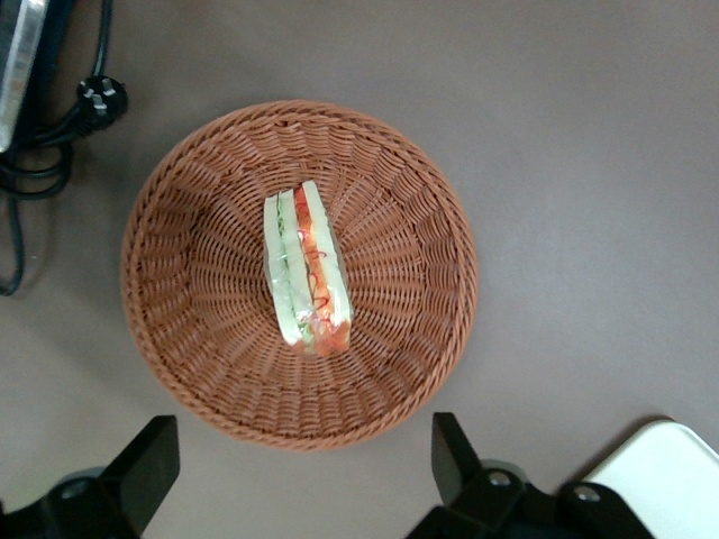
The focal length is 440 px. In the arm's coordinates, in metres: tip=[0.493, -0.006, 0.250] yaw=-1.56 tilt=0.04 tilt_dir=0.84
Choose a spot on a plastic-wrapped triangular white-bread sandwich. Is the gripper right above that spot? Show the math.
Plastic-wrapped triangular white-bread sandwich: pixel (306, 277)
Where the gripper would land: (349, 322)
Error right in the image ~ -0.031 m
Error up in the image ~ 0.030 m
Image right, in the arm's axes = (cos(yaw), sin(yaw)) = (cos(-1.56), sin(-1.56)) = (0.011, -1.000)
Image up, in the arm's axes = (-sin(yaw), cos(yaw)) = (1.000, 0.011)
Move = error right * image right + error up * image up = -0.031 * (0.011, -1.000) + 0.030 * (1.000, 0.011) = (0.030, 0.031) m
Goal = tip + move = (0.493, -0.006) + (0.030, 0.031) = (0.523, 0.025) m
Distance to move = sqrt(0.030**2 + 0.031**2) = 0.043 m
Lined up (within 0.02 m)? 0.043 >= 0.02, so no
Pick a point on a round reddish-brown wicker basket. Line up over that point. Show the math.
Round reddish-brown wicker basket: pixel (198, 302)
Where the gripper would land: (349, 322)
Error right in the image ~ -0.146 m
Error up in the image ~ -0.005 m (measured parallel to the ground, though from here the point appears above the landing spot)
Image right, in the arm's axes = (cos(yaw), sin(yaw)) = (cos(-1.56), sin(-1.56)) = (0.011, -1.000)
Image up, in the arm's axes = (-sin(yaw), cos(yaw)) = (1.000, 0.011)
Move = error right * image right + error up * image up = -0.146 * (0.011, -1.000) + (-0.005) * (1.000, 0.011) = (-0.007, 0.146) m
Goal = tip + move = (0.493, -0.006) + (-0.007, 0.146) = (0.486, 0.140) m
Distance to move = sqrt((-0.007)**2 + 0.146**2) = 0.146 m
Lined up before moving (within 0.02 m)? 0.146 >= 0.02, so no
